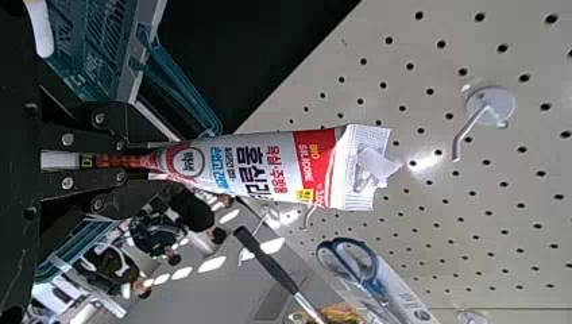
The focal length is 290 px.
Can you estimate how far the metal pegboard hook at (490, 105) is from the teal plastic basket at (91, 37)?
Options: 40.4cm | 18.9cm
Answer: 40.4cm
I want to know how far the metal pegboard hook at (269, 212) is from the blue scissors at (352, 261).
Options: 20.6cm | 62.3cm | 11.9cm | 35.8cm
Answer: 20.6cm
